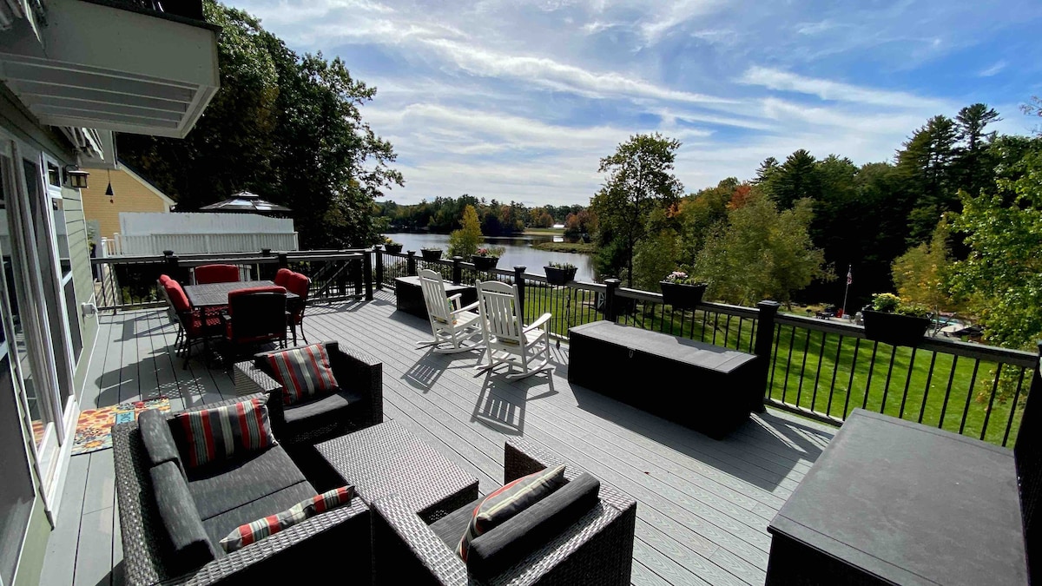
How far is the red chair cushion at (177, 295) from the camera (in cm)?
435.9
